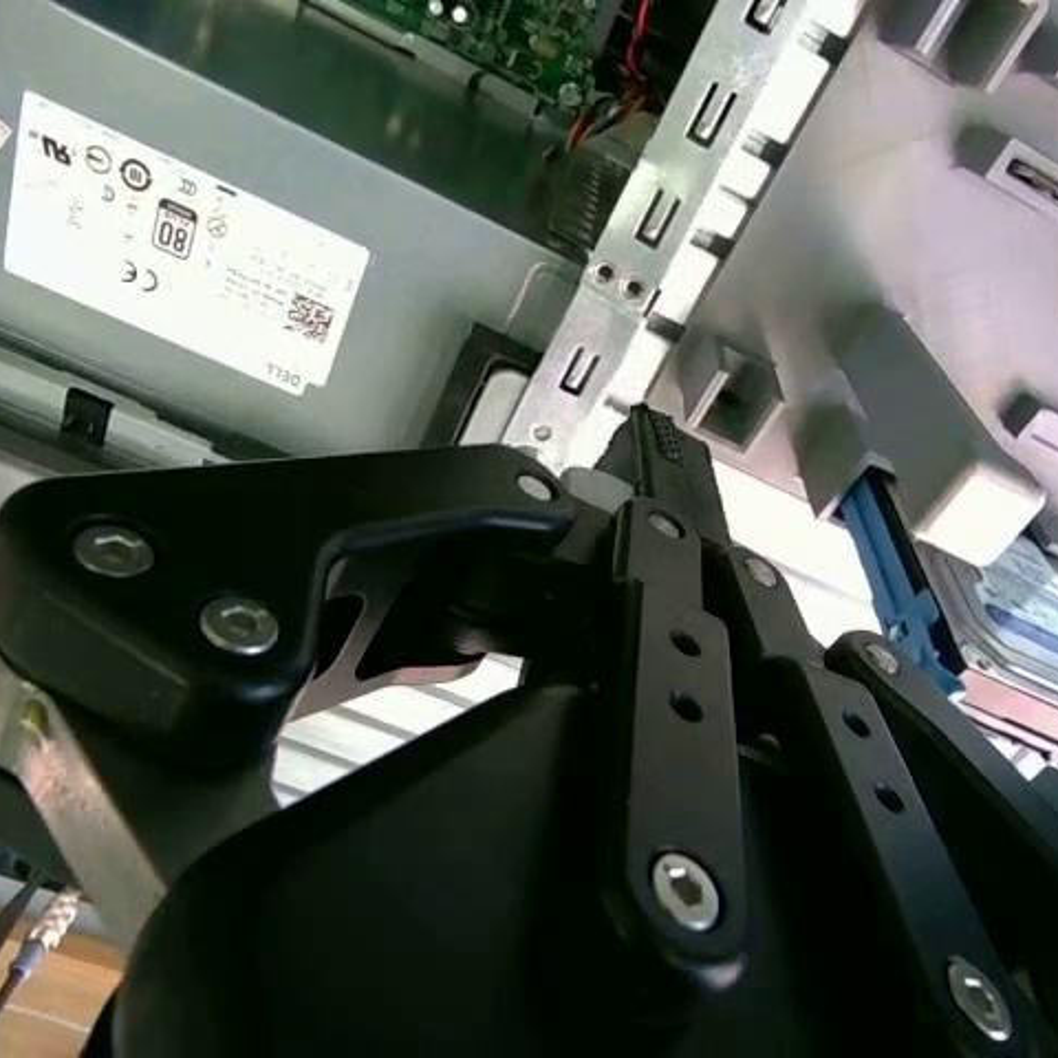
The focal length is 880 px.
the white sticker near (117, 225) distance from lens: 0.20 metres
